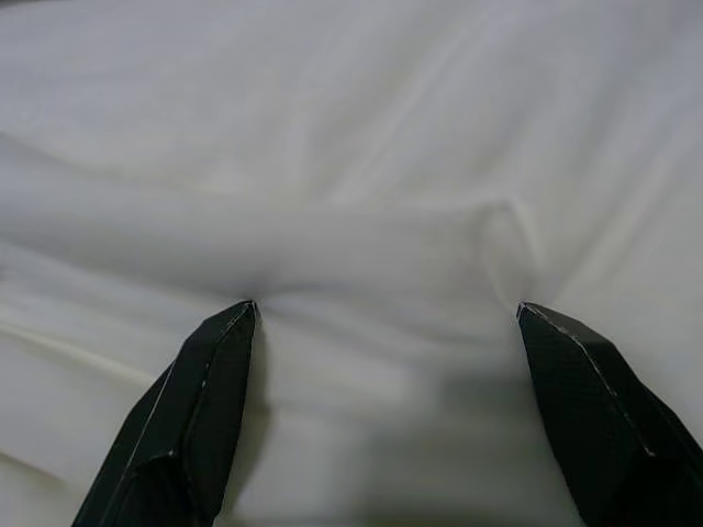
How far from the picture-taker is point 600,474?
74 mm

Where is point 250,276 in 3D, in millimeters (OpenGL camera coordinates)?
(-24, -4, -106)

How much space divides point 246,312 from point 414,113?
6.7cm

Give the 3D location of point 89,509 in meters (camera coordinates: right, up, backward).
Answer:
(-0.036, -0.035, -0.061)

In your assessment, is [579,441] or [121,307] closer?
[579,441]

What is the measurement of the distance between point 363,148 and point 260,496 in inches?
3.34

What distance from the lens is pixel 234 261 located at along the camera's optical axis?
0.107m

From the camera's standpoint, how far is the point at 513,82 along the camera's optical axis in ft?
0.386

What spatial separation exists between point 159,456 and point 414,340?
0.056 m

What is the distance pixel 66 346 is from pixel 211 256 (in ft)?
0.139

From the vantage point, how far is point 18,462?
10.1 centimetres

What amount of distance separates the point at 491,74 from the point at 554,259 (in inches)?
2.06

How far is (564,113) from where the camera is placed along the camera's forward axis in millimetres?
116

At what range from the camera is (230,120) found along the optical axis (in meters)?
0.123

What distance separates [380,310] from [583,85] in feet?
0.271

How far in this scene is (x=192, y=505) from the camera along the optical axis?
0.234ft

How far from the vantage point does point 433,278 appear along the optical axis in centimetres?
10.1

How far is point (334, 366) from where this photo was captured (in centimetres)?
10.0

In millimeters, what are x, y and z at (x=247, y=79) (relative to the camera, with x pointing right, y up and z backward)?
(-30, 52, -128)
